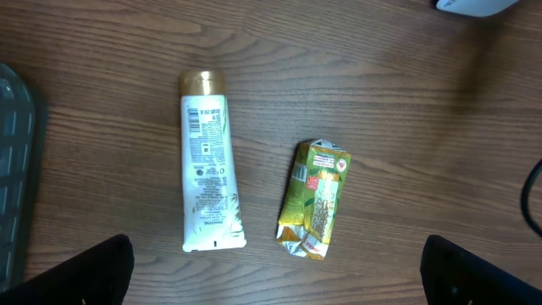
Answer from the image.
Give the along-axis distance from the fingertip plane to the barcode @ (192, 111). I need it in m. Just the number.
0.209
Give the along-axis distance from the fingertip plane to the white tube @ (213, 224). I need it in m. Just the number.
0.183
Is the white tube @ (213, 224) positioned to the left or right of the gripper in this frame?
left
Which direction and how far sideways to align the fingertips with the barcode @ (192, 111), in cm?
8.3 left
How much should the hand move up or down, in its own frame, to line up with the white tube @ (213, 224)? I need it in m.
0.146 down
